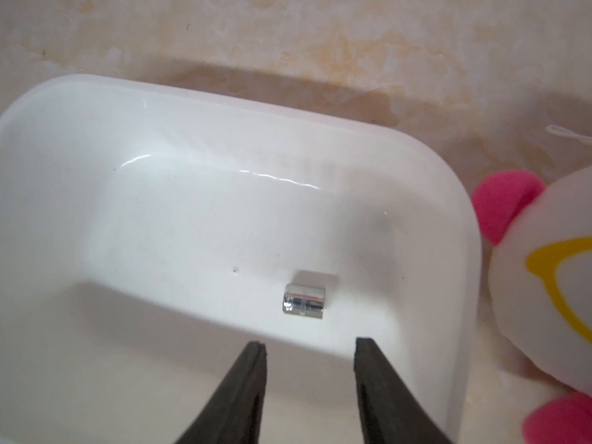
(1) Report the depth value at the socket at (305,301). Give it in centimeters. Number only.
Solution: 15.7
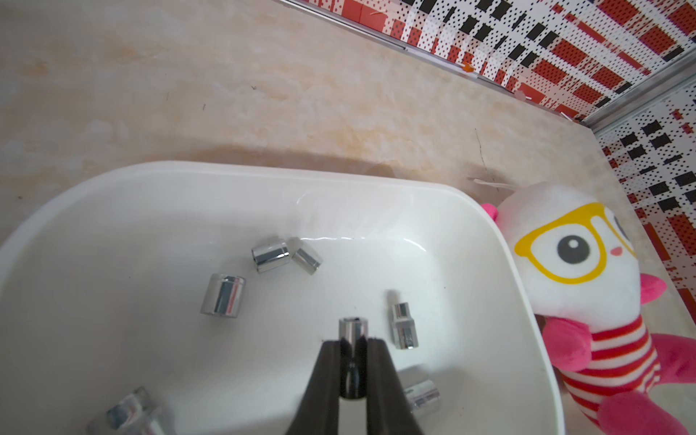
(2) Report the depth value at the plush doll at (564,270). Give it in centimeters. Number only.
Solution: 18.7
